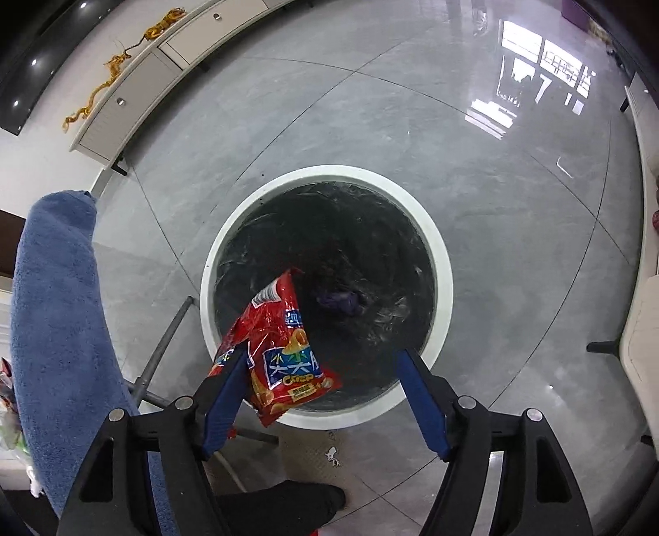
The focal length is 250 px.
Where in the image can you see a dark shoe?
(288, 507)

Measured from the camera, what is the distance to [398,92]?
0.529 meters

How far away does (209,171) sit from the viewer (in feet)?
2.254

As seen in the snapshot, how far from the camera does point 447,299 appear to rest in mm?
187

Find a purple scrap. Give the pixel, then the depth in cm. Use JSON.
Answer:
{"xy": [340, 301], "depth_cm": 42.8}

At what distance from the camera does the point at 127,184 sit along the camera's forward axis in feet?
3.001

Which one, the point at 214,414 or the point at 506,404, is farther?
the point at 506,404

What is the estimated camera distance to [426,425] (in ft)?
0.254

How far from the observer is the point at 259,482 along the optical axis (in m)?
0.471

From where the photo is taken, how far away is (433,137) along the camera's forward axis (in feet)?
1.578

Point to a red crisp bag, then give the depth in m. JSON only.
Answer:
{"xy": [284, 351], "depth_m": 0.119}

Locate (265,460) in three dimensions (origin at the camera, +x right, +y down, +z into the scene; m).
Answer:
(-0.139, 0.401, 0.476)

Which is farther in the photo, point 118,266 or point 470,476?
point 118,266

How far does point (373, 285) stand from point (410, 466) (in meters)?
0.371

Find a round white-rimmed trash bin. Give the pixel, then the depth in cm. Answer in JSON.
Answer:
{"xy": [443, 268], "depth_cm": 19.2}

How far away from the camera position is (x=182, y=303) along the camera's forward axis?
2.055 feet

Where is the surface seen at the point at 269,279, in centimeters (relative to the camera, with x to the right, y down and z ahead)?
(-7.7, -1.0, 34.8)

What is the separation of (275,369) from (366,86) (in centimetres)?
78.3

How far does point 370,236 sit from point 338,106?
0.520m

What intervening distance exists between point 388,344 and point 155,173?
1094 mm

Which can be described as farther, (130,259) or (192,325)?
(130,259)
